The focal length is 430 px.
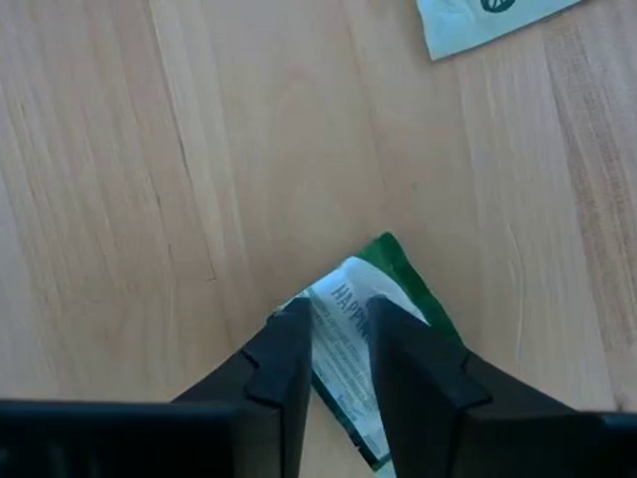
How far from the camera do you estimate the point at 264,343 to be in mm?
77

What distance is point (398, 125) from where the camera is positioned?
10.6cm

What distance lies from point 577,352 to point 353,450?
0.062 m

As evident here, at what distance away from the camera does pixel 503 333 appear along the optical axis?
0.111m

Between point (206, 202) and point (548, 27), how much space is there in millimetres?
93

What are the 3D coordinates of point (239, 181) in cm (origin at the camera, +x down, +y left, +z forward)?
(-1.4, 1.9, 10.3)

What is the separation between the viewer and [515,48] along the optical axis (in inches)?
4.23

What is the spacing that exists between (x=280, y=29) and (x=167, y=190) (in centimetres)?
4.7

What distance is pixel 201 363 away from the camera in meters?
0.104

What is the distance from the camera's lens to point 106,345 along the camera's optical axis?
4.02 inches

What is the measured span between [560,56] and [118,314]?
0.125 metres

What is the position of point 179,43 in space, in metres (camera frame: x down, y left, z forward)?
(-0.047, 0.033, 0.100)

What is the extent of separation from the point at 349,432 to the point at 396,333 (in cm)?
3.8

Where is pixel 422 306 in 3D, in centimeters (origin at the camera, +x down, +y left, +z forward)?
(1.6, -2.5, 10.7)

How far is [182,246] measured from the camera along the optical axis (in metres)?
0.103

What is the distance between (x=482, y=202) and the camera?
10.8 centimetres

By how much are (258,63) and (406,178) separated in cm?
4.5

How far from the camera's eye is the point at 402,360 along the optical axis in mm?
77
